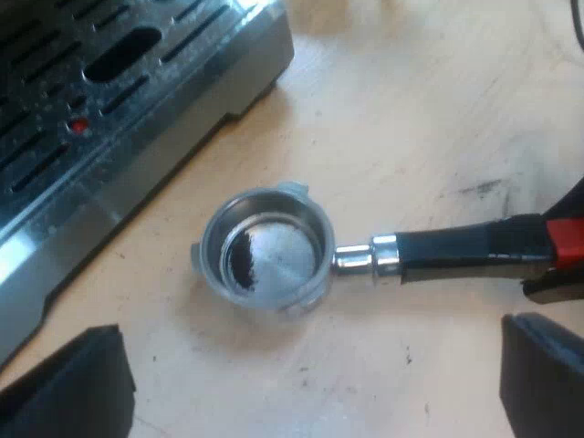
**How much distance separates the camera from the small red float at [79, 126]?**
28.5 cm

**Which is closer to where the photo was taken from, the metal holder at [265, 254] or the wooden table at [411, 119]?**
the metal holder

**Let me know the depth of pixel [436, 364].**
29.6 cm

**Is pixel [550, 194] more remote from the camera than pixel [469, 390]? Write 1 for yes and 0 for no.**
1

